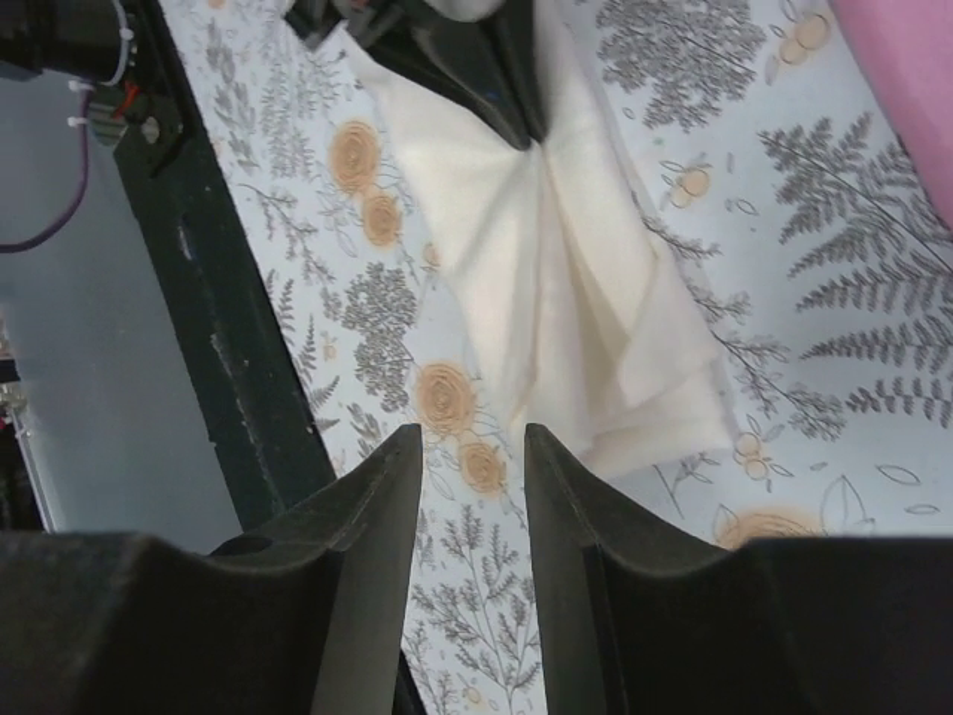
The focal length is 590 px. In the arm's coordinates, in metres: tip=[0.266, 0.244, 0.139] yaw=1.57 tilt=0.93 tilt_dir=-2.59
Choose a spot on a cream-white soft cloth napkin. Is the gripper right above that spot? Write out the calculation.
Cream-white soft cloth napkin: pixel (590, 338)
Going straight down, the gripper lands at: (620, 387)
Offset right in the image ≈ -0.015 m
Offset up in the image ≈ 0.018 m
Image right, in the arm's axes = (cos(yaw), sin(yaw)) = (cos(1.57), sin(1.57)) = (0.001, 1.000)
Image up, in the arm's axes = (-sin(yaw), cos(yaw)) = (-1.000, 0.001)
Move = offset right * image right + offset up * image up = -0.015 * (0.001, 1.000) + 0.018 * (-1.000, 0.001) = (-0.018, -0.015) m
New position = tip + move = (0.266, 0.244) + (-0.018, -0.015) = (0.248, 0.229) m
Distance to move = sqrt((-0.018)^2 + (-0.015)^2) = 0.023 m
Lined up (within 0.02 m)? 0.023 >= 0.02, so no
